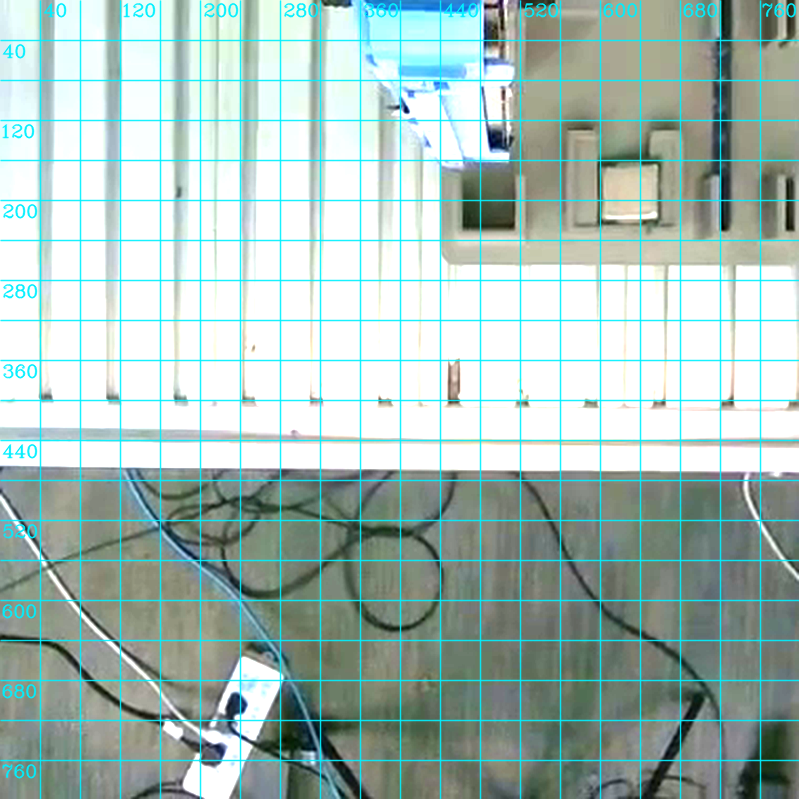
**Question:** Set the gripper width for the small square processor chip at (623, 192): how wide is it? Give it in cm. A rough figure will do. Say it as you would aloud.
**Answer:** Three centimetres

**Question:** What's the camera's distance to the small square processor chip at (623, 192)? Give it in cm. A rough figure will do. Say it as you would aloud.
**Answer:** Forty-seven centimetres

